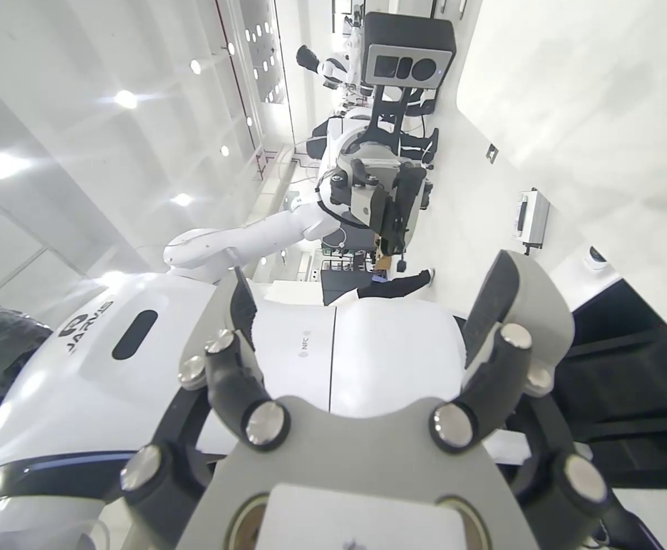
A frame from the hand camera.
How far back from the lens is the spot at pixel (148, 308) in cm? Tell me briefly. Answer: The spot at pixel (148, 308) appears at a camera distance of 41 cm.
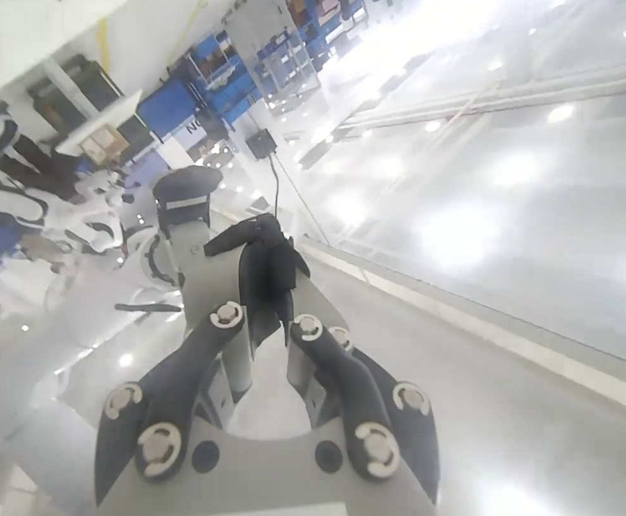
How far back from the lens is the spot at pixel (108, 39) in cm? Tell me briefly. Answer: The spot at pixel (108, 39) appears at a camera distance of 224 cm.
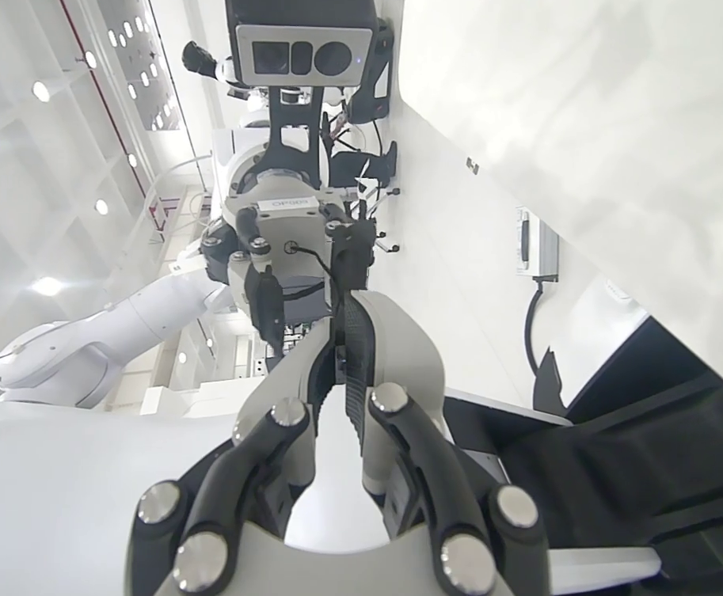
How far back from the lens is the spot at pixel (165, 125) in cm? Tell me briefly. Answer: The spot at pixel (165, 125) appears at a camera distance of 614 cm.
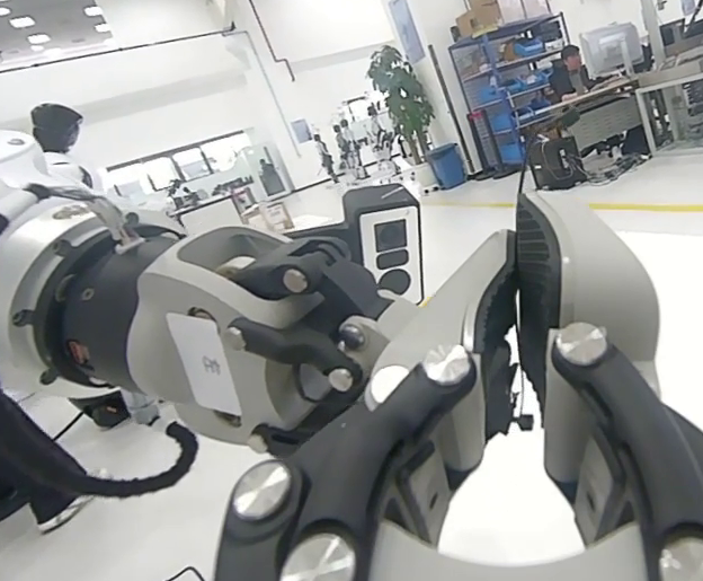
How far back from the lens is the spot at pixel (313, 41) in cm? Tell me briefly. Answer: The spot at pixel (313, 41) appears at a camera distance of 708 cm.
